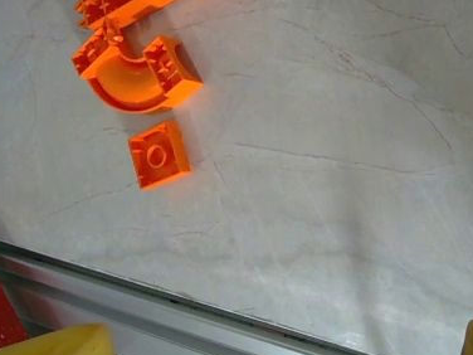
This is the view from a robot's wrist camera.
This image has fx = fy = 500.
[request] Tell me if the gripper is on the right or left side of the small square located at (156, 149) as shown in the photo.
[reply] Right
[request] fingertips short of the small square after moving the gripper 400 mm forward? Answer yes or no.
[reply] No
